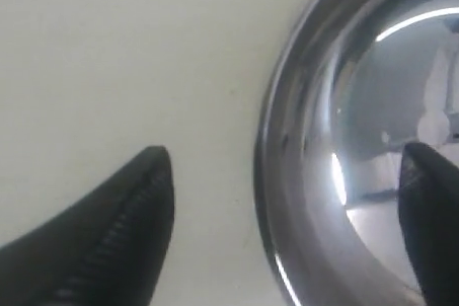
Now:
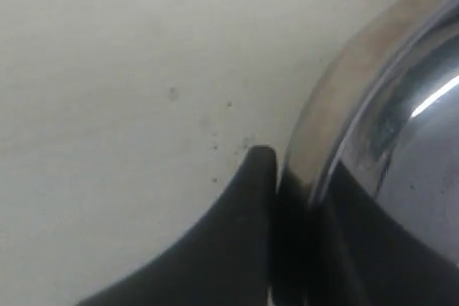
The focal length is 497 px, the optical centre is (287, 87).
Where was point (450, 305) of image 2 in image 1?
on the gripper
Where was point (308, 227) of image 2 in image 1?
on the gripper
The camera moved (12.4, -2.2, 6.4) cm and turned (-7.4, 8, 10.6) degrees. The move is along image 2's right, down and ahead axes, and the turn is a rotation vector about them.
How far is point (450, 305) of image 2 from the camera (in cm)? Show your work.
In image 1: it moves with the camera, so can't triangulate
Depth ≈ 6.2 cm
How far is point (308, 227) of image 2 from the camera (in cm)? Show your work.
In image 1: it moves with the camera, so can't triangulate
Depth ≈ 8.9 cm
